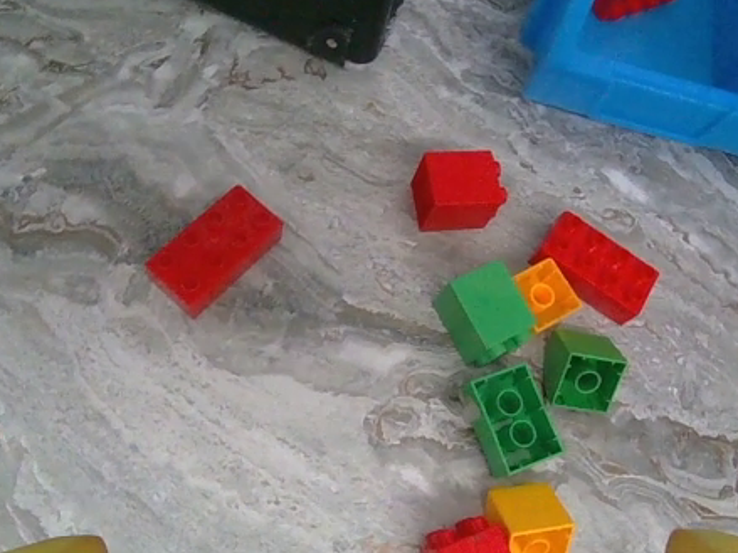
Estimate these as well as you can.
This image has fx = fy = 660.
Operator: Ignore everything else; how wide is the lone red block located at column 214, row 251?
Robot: 1.4 inches
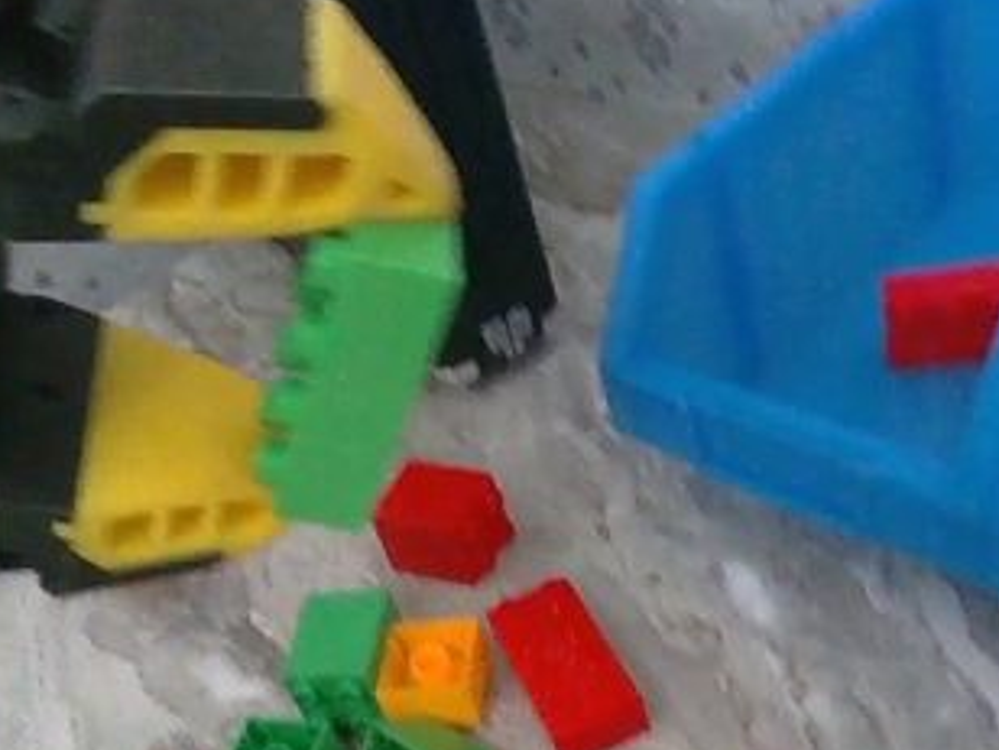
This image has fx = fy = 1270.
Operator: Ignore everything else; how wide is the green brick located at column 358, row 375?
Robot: 1.0 inches
